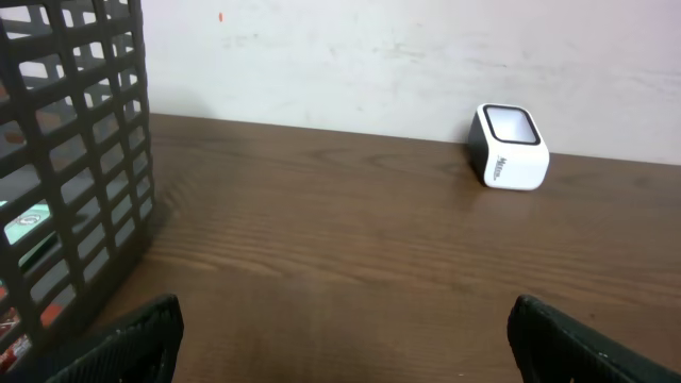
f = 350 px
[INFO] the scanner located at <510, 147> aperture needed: 11.7 centimeters.
